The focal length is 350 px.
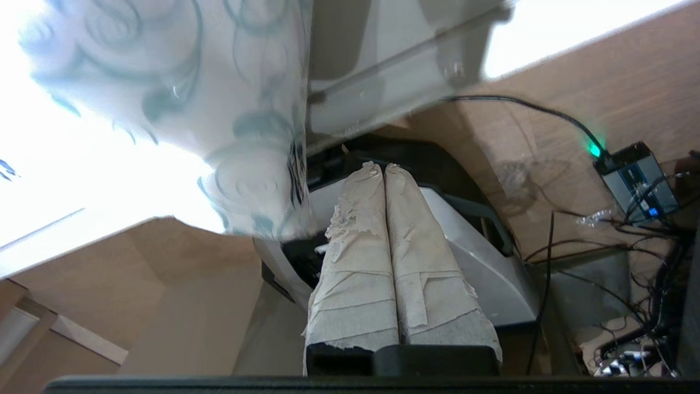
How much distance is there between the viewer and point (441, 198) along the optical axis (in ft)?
2.052

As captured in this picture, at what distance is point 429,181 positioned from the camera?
620 mm

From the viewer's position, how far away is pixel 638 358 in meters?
0.984
